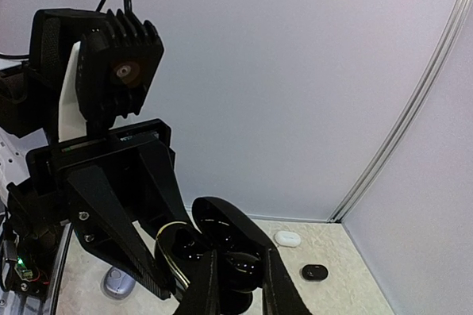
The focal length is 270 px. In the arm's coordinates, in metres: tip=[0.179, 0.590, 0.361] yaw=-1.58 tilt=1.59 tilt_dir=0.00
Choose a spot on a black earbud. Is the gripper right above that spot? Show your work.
Black earbud: pixel (244, 270)
Going straight down, the gripper lands at: (239, 263)
Error right in the picture ≈ 0.001 m
Error up in the picture ≈ -0.004 m
Picture right, in the arm's axes = (cos(yaw), sin(yaw)) = (cos(-1.58), sin(-1.58)) = (-0.009, -1.000)
Picture up, in the arm's axes = (-sin(yaw), cos(yaw)) = (1.000, -0.009)
Move = error right · picture right + error up · picture up = 0.001 · (-0.009, -1.000) + (-0.004) · (1.000, -0.009) = (-0.004, -0.001) m
Goal = tip + move = (0.179, 0.590) + (-0.004, -0.001) = (0.175, 0.589) m
Distance to move = √((-0.004)² + (-0.001)²) = 0.004 m
Lined up (within 0.02 m)? 0.004 < 0.02, so yes
